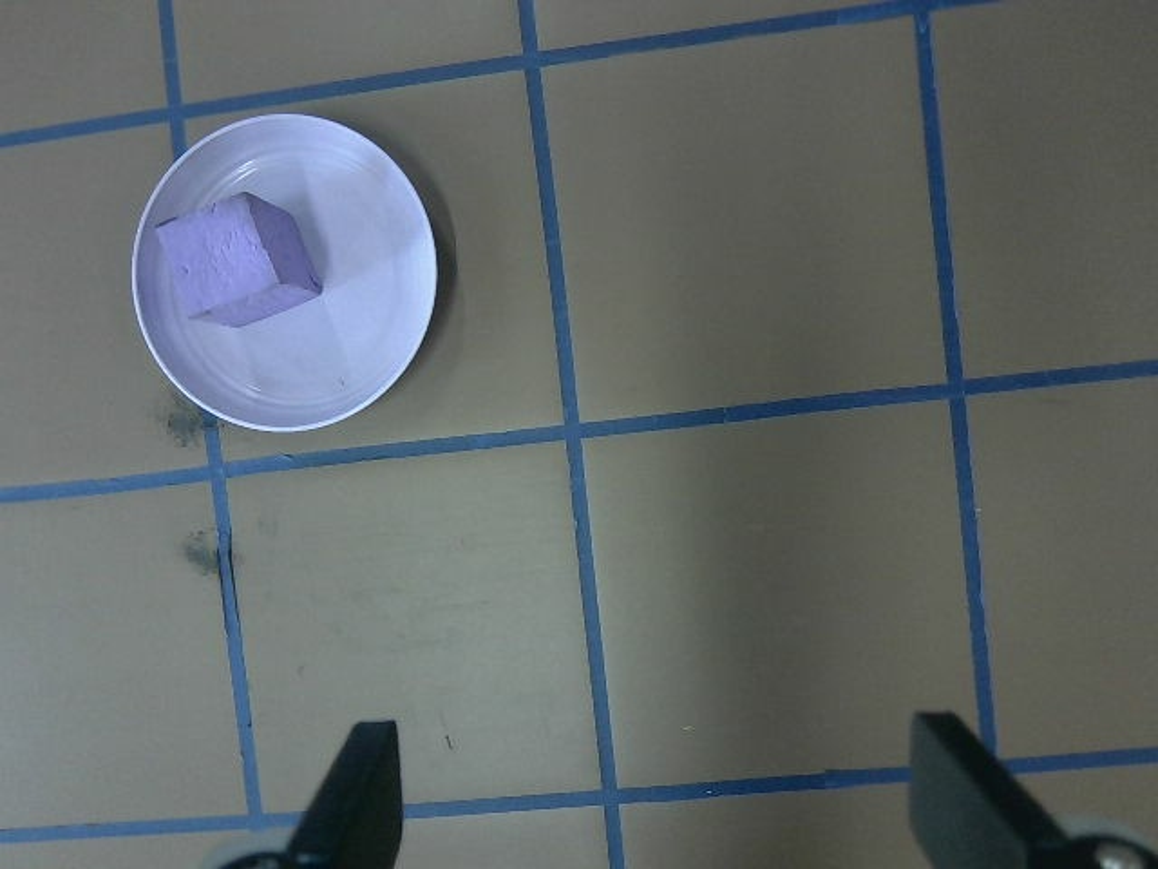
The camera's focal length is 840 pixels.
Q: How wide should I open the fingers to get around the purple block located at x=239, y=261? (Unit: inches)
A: around 3.3 in
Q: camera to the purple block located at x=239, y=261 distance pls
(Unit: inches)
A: around 19.2 in
